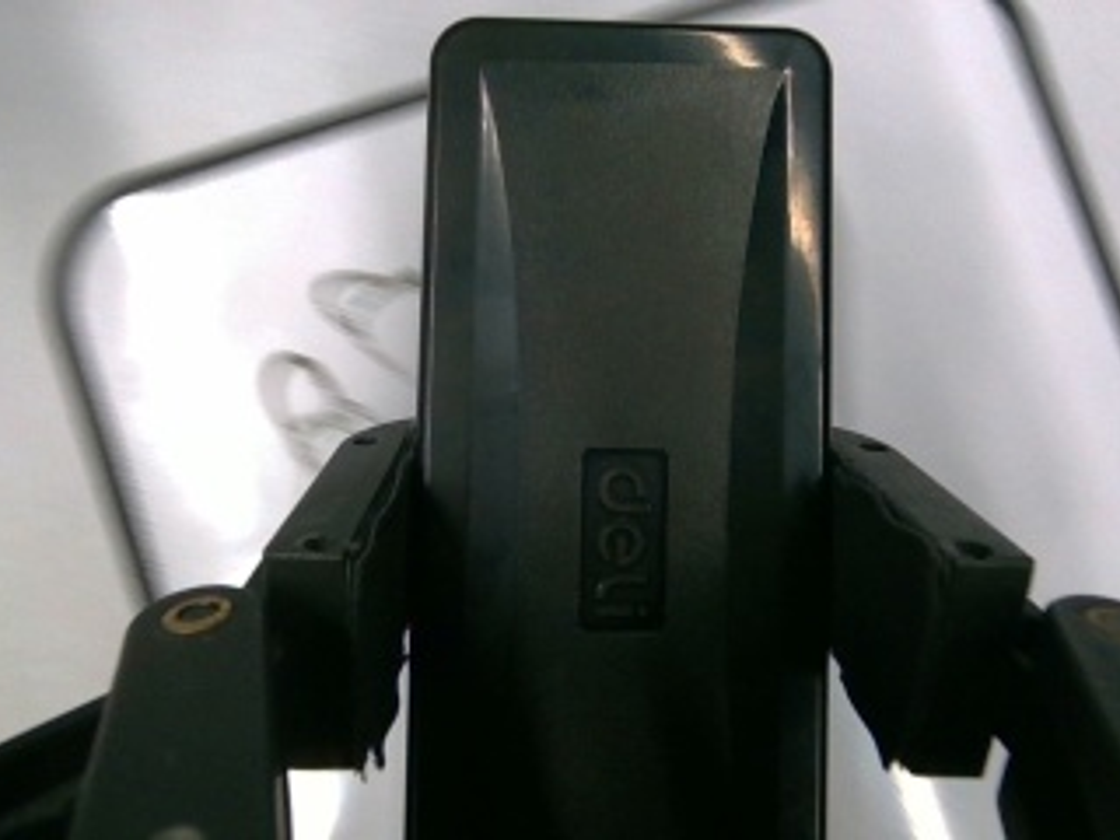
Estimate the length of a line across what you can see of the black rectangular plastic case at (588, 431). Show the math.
Physical size ~ 4.2 cm
Endpoints: (426, 429), (825, 434)
Size in pixels = sqrt((825 - 426)**2 + (434 - 429)**2) = 399 px
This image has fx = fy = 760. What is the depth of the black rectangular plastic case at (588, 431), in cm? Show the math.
Depth = focal length * physical size / size in pixels = 760 * 4.2 / 399 = 8.0 cm
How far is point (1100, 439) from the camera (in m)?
0.12
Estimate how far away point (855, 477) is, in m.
0.08
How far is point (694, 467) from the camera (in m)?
0.08
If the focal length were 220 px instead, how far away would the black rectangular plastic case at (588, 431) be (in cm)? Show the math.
Depth = focal length * physical size / size in pixels = 220 * 4.2 / 399 = 2.3 cm
